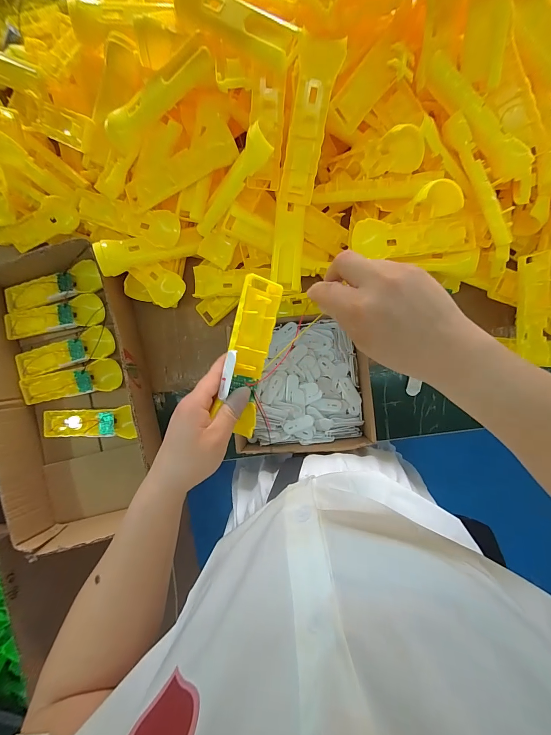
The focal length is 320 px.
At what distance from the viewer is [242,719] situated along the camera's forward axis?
0.521 ft

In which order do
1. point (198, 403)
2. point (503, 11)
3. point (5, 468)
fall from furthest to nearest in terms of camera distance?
point (5, 468) → point (503, 11) → point (198, 403)

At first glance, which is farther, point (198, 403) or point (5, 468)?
point (5, 468)

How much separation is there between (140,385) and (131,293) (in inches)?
5.72

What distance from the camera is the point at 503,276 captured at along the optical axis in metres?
0.447

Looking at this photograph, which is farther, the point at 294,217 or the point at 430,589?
the point at 294,217

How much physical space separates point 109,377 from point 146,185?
0.301 m

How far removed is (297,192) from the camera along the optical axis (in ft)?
1.387

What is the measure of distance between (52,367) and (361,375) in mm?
502

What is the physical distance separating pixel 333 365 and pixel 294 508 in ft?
0.926

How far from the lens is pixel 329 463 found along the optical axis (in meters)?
0.403

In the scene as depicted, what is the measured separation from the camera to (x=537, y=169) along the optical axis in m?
0.394

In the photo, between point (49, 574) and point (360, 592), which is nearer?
point (360, 592)

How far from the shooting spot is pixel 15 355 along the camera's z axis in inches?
20.77

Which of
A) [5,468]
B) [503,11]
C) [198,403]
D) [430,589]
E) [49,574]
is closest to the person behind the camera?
[430,589]

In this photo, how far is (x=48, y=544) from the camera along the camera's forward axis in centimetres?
47.8

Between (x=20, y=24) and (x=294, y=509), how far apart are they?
2.869 ft

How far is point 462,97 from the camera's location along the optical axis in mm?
368

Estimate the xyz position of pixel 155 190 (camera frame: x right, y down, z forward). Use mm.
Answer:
(-163, -241, 438)

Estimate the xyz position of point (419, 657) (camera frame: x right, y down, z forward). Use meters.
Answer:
(0.077, 0.155, 0.172)

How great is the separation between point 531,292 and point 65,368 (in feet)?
2.266

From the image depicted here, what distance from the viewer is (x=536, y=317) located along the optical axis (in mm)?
438

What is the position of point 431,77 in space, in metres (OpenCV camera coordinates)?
(0.181, -0.335, 0.371)
